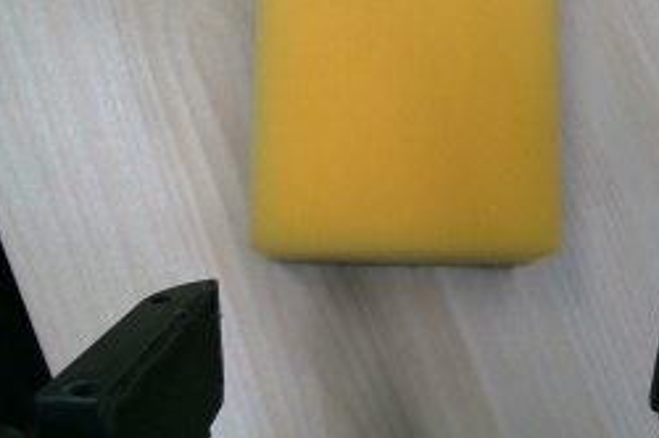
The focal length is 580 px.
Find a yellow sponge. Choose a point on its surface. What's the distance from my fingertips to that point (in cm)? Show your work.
Where the fingertips would meet: at (426, 302), depth ~ 11.2 cm
Yellow sponge: at (404, 172), depth ~ 12.4 cm
Forward = object depth - fingertip depth = 12.4 - 11.2 = 1.2 cm
Right of the fingertips ~ -0.4 cm
Down from the fingertips ~ -2.7 cm
Distance = sqrt(forward**2 + right**2 + down**2) = sqrt(1.2**2 + (-0.4)**2 + (-2.7)**2) = 3.0 cm
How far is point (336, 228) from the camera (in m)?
0.12
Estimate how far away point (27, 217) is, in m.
0.16
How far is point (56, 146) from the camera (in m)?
0.16
